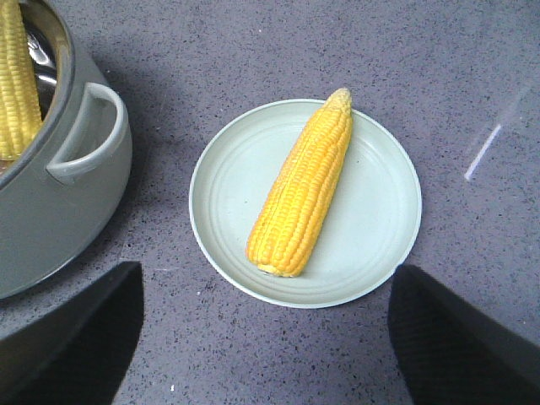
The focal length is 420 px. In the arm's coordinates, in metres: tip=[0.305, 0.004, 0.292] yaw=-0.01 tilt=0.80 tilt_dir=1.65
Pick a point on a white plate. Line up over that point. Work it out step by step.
White plate: pixel (372, 223)
Where the gripper would land: (289, 350)
Gap right in the picture ≈ 0.073 m
Gap up in the picture ≈ 0.102 m
Picture right, in the arm's axes = (cos(yaw), sin(yaw)) = (cos(-0.01), sin(-0.01)) = (1.000, -0.010)
Picture up, in the arm's axes = (-sin(yaw), cos(yaw)) = (0.010, 1.000)
Move = gap right × picture right + gap up × picture up = 0.073 × (1.000, -0.010) + 0.102 × (0.010, 1.000) = (0.074, 0.101) m
Goal = tip + move = (0.305, 0.004) + (0.074, 0.101) = (0.379, 0.105) m
Distance to move = √(0.074² + 0.101²) = 0.125 m
Already lined up (within 0.02 m)? 0.125 ≥ 0.02, so no
